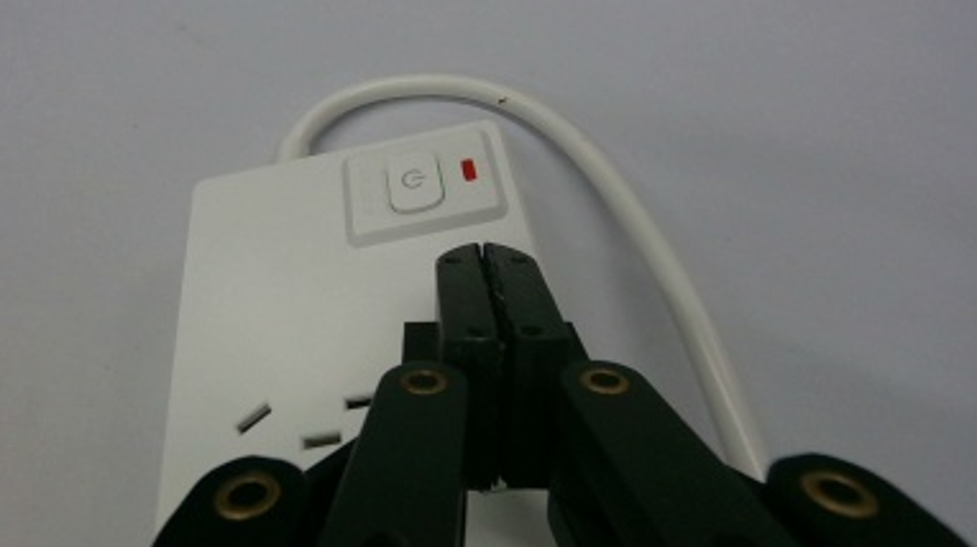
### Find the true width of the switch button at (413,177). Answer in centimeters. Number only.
1.2

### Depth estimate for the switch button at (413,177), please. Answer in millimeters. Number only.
137

